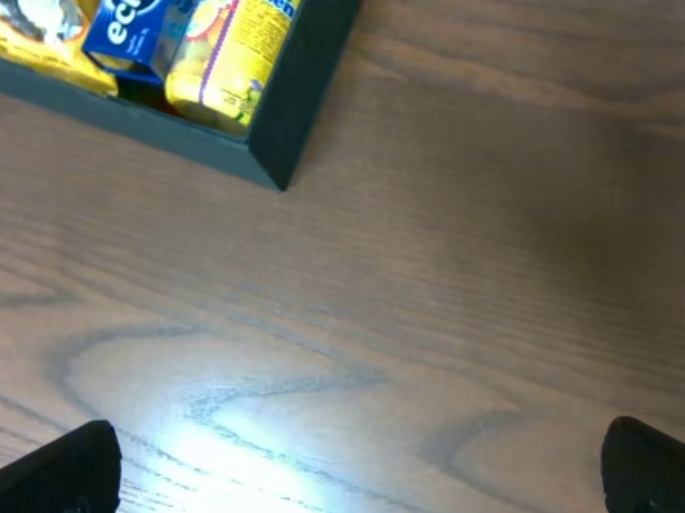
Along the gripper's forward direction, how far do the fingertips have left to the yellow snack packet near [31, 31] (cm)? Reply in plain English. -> The approach depth from the fingertips to the yellow snack packet near [31, 31] is about 19.9 cm.
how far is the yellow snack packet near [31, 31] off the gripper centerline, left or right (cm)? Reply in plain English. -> Taken left-right from the claw, the yellow snack packet near [31, 31] is located 16.1 cm to the left.
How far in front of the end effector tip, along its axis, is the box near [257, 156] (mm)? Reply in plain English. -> To be level with the box near [257, 156], the gripper must still advance 170 mm.
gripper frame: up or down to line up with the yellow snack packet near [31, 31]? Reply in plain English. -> To aim directly at the yellow snack packet near [31, 31], the end effector must shift, in its own frame, up.
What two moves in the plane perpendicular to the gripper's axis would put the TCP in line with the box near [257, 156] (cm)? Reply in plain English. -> To line the gripper up with the box near [257, 156] in its own frame, it should move 4.7 cm to the left and 2.3 cm up.
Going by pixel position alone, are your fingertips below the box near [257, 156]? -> Yes.
